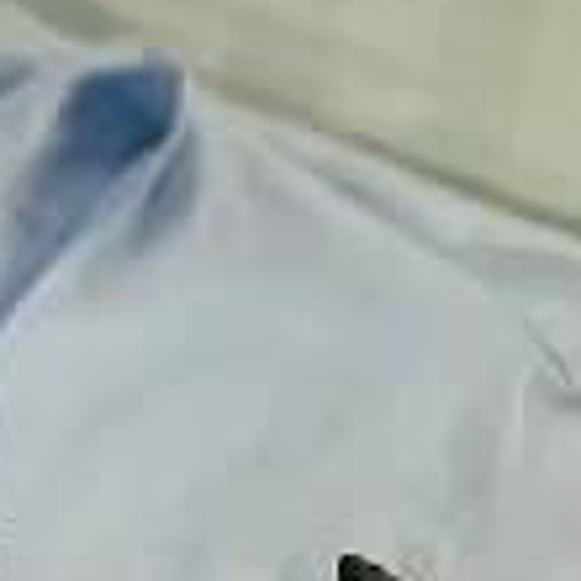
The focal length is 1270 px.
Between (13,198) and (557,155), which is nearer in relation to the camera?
(13,198)

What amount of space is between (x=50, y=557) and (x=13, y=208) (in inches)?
3.62

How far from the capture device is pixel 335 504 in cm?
38.7

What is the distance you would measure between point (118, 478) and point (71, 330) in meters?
0.043

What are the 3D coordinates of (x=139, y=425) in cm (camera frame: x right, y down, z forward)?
(-4.1, 3.7, 34.5)

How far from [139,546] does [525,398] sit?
0.510ft

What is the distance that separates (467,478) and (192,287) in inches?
4.93

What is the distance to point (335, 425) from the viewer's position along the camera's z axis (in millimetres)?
386

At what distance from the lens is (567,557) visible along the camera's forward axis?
1.483ft

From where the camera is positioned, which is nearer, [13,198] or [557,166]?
[13,198]

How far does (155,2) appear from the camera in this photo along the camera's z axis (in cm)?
34.6

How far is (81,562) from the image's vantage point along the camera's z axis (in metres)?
0.334

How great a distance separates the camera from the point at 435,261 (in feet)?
1.346

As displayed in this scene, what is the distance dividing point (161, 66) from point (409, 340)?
4.71 inches

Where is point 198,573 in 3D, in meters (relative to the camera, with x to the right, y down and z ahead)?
(-0.026, 0.081, 0.356)

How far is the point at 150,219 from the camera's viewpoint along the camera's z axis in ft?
1.136

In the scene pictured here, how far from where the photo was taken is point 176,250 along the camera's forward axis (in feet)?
1.153

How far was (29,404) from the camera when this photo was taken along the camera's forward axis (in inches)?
12.77

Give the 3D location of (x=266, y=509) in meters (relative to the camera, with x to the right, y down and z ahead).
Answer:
(-0.007, 0.065, 0.371)

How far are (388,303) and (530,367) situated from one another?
6.8 centimetres
